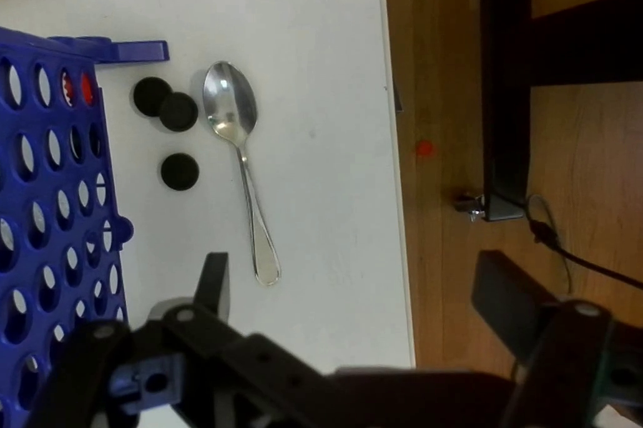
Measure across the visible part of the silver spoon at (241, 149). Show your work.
True size: about 19.2 cm
Edges: (219, 61), (274, 282)
Size in the image = sqrt((274 - 219)^2 + (282 - 61)^2) = 228 px
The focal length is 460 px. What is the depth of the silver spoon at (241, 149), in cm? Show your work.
Distance from the camera = focal length * true size / size in the image = 460 * 19.2 / 228 = 38.7 cm
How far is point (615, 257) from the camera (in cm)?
104.4
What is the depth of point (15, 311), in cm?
21.3
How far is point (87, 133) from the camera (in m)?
0.296
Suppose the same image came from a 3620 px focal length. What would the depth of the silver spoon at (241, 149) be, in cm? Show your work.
Distance from the camera = focal length * true size / size in the image = 3620 * 19.2 / 228 = 304.8 cm
